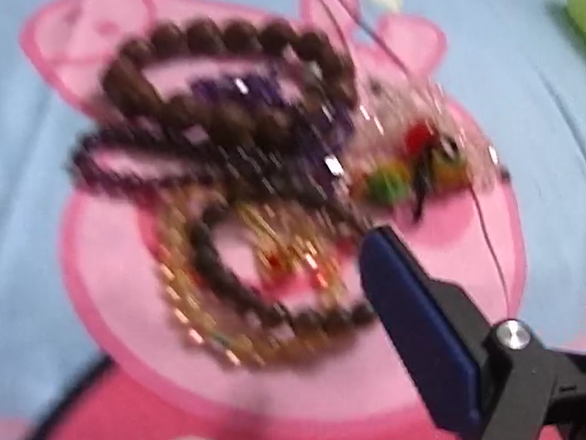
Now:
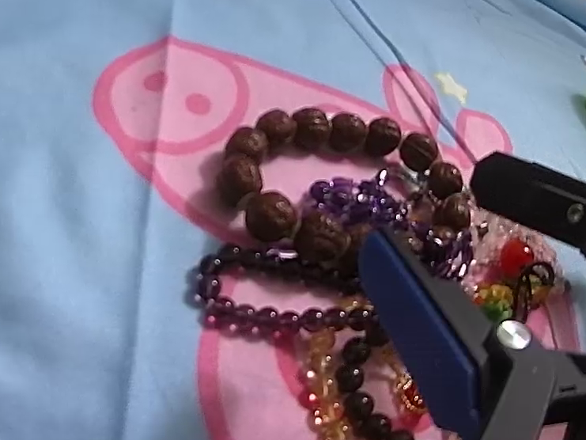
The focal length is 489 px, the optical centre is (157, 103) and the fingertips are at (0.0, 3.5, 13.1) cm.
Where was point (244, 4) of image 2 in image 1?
out of view
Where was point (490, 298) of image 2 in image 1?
[379, 173]
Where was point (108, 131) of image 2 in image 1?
[28, 54]
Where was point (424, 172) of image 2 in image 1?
[314, 62]
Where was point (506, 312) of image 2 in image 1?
[400, 189]
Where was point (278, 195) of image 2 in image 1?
[148, 85]
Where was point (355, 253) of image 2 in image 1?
[222, 130]
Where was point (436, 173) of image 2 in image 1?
[325, 61]
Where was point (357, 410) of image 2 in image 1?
[202, 262]
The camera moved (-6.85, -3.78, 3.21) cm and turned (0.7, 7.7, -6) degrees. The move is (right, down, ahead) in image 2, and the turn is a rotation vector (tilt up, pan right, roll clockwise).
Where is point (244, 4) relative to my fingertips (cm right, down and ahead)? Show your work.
Match in image 1: out of view, so can't triangulate
Depth by eye ≈ 26.2 cm
Right of the camera ≈ 4.8 cm
Down from the camera ≈ -5.4 cm
Offset = (right, down, depth) - fingertips = (4.8, -5.4, 26.2) - (0.0, 3.5, 13.1) = (4.8, -8.9, 13.1) cm
Between the fingers? no
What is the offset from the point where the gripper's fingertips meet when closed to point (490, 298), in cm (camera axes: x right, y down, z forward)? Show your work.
Match in image 1: (379, 173)
Lens distortion: too large to triangulate
Depth by eye ≈ 13.8 cm
Right of the camera ≈ 12.2 cm
Down from the camera ≈ 7.2 cm
Offset = (right, down, depth) - fingertips = (12.2, 7.2, 13.8) - (0.0, 3.5, 13.1) = (12.2, 3.7, 0.7) cm
Between the fingers? no
